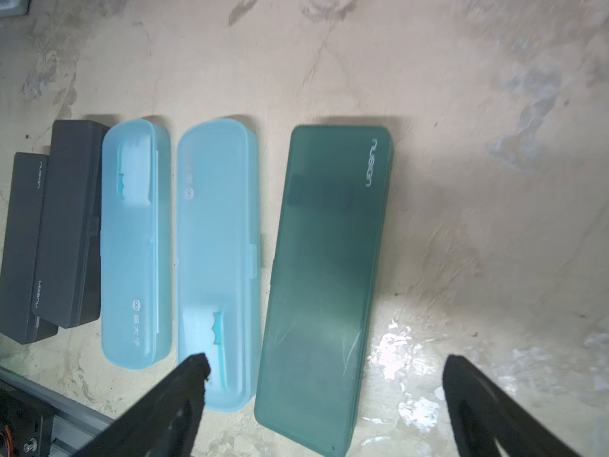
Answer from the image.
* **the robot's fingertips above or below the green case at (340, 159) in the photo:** below
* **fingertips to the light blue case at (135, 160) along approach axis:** 18.0 centimeters
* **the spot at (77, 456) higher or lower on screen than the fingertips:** lower
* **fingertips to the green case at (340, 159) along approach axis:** 10.6 centimeters
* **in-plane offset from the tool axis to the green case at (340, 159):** right: 0.9 centimeters / up: 5.0 centimeters
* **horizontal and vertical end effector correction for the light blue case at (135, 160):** left: 18.2 centimeters / up: 3.2 centimeters
